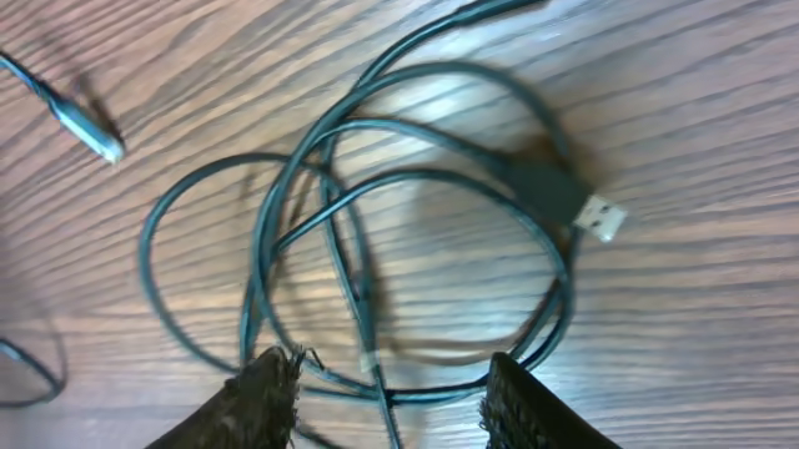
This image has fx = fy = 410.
distance, fingertips to the small plug near (93,135) - 20 cm
Wrist camera up/down from the tool axis toward the USB plug near (603,218) - Up
the USB plug near (603,218) lateral side relative to the gripper - Right
